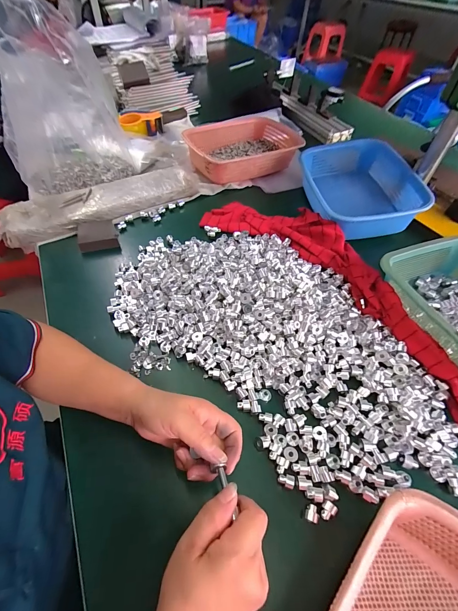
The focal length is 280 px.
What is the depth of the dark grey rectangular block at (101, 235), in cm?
60.5
